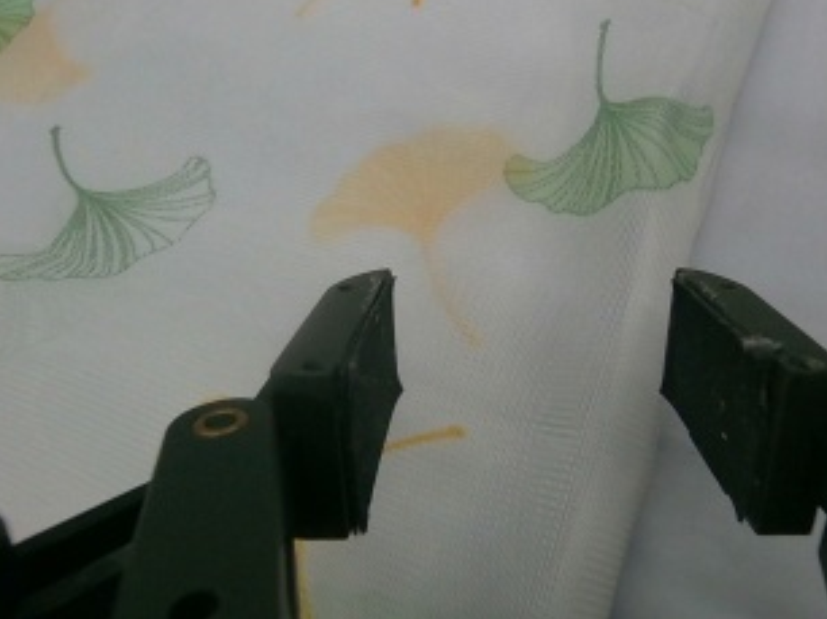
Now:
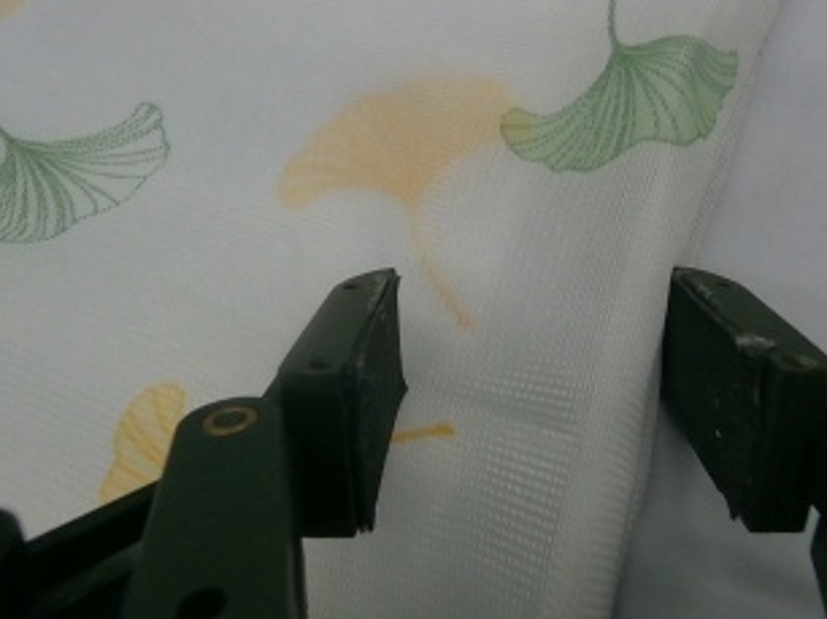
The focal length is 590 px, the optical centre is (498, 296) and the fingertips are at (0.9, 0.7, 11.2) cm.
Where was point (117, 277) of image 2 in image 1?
[173, 307]
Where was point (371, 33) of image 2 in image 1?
[391, 93]
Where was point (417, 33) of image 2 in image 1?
[431, 92]
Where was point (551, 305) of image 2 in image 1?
[548, 325]
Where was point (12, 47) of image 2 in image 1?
[81, 112]
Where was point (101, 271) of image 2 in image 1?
[159, 303]
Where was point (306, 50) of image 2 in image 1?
[334, 107]
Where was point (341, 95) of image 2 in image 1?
[365, 147]
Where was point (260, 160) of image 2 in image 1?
[295, 204]
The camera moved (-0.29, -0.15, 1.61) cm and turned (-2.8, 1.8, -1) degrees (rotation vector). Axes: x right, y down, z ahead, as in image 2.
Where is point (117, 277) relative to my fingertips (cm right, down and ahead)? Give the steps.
Match in image 1: (173, 307)
Lens distortion: small
With the camera's turn undone = (173, 307) rotated by (2.8, -1.8, 1) degrees = (148, 272)
Shift in x = 148 − 117 = 31 px
Pixels from centre = 148 − 498 = -350 px
Depth = (focal length × move right − pixels from centre × move ahead) ÷ shift = (590 × (-0.29) − (-350) × 1.61) ÷ 31 = (-171.1 − (-563.5)) ÷ 31 = 392.4 ÷ 31 = 12.7 cm
Right of the camera = (x − centre x) × depth ÷ focal length = (117 − 498) × 12.7 ÷ 590 = -8.2 cm
Down from the camera = (y − centre y) × depth ÷ focal length = (277 − 296) × 12.7 ÷ 590 = -0.4 cm
From the fingertips = (right, down, depth) − fingertips = (-8.2, -0.4, 12.7) − (0.9, 0.7, 11.2) = (-9.1, -1.1, 1.5) cm
Would the fingertips close on that exact spot? no
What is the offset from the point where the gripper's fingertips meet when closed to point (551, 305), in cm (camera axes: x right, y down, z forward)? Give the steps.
Match in image 1: (548, 325)
Lens distortion: small
With the camera's turn undone = (548, 325) rotated by (2.8, -1.8, 1) degrees = (529, 297)
Shift in x = 529 − 551 = -22 px
Pixels from centre = 529 − 498 = 31 px
Depth = (focal length × move right − pixels from centre × move ahead) ÷ shift = (590 × (-0.29) − 31 × 1.61) ÷ (-22) = (-171.1 − 49.91) ÷ (-22) = -221.01 ÷ (-22) = 10.0 cm
Right of the camera = (x − centre x) × depth ÷ focal length = (551 − 498) × 10.0 ÷ 590 = 0.9 cm
Down from the camera = (y − centre y) × depth ÷ focal length = (305 − 296) × 10.0 ÷ 590 = 0.2 cm
From the fingertips = (right, down, depth) − fingertips = (0.9, 0.2, 10.0) − (0.9, 0.7, 11.2) = (0.0, -0.5, -1.2) cm
Would the fingertips close on that exact spot? yes
